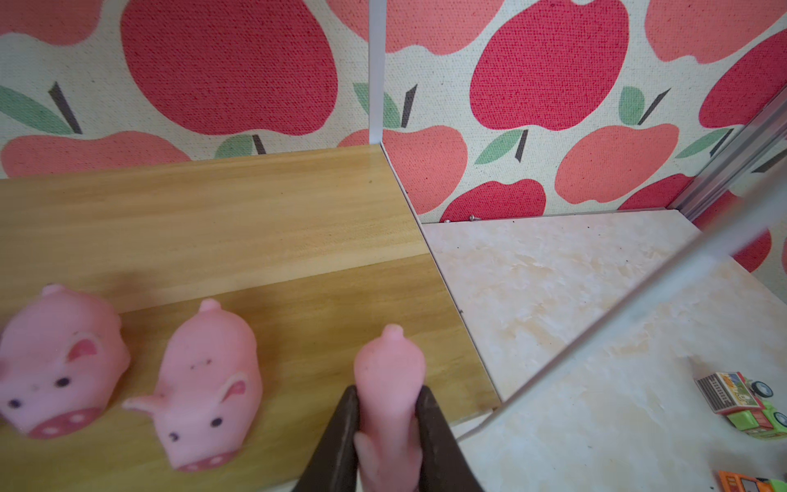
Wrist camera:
spatial distance the small pig near (203, 402) to the pink pig near (389, 361) - 2.3 inches
the small pig near (203, 402) depth estimate - 3.3 inches
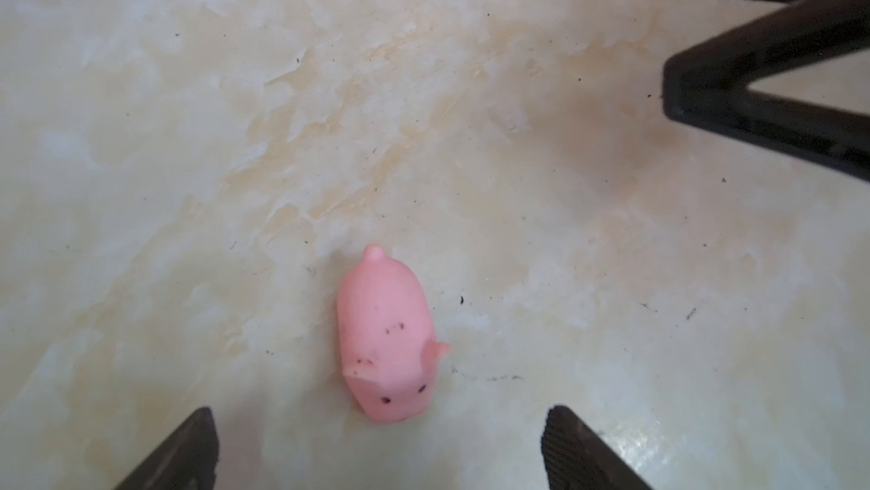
the pink pig near (393, 354) depth estimate - 4.6 inches
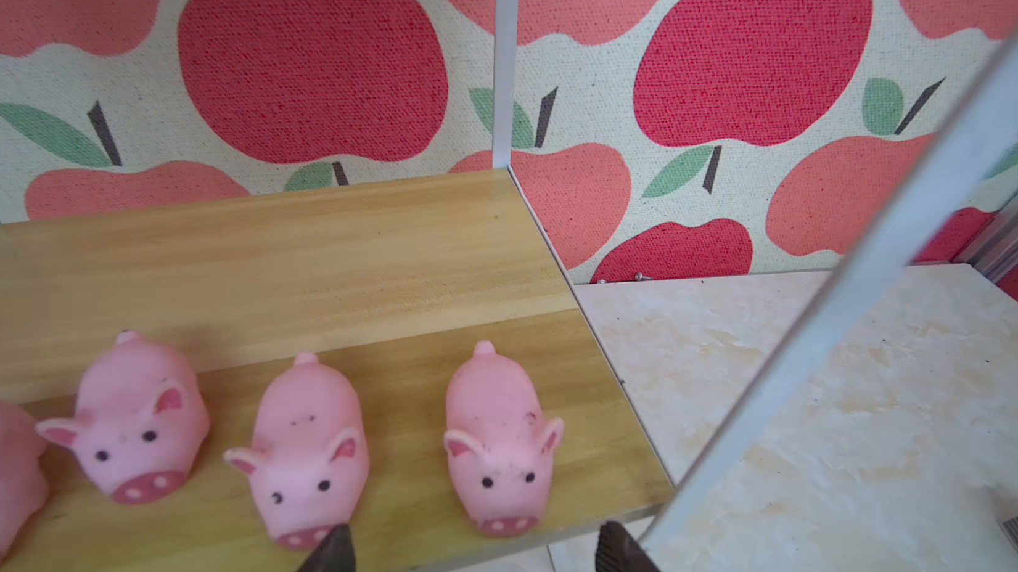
the small pink pig near (303, 465) depth estimate - 4.2 inches
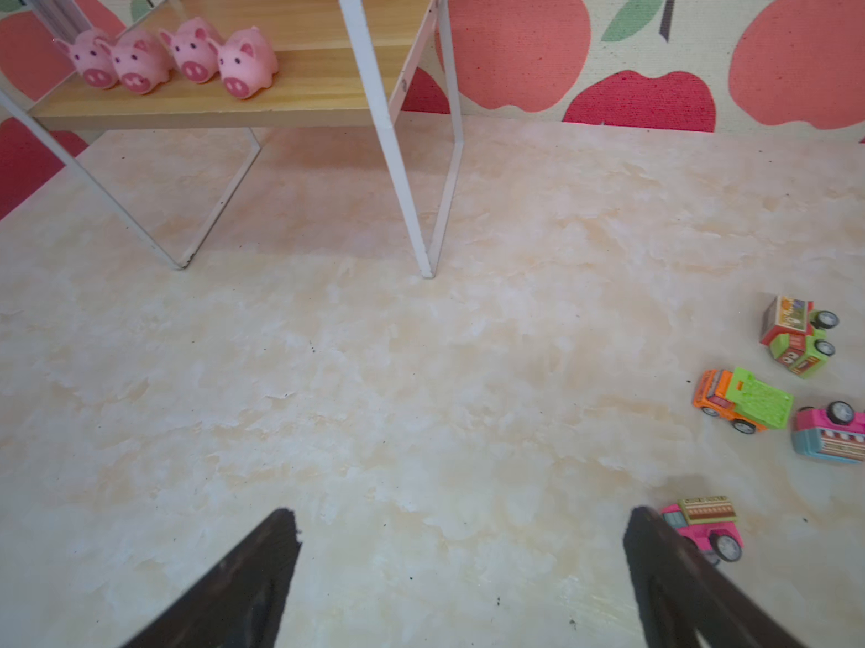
the green-and-orange toy truck near (733, 396) depth estimate - 10.0 inches
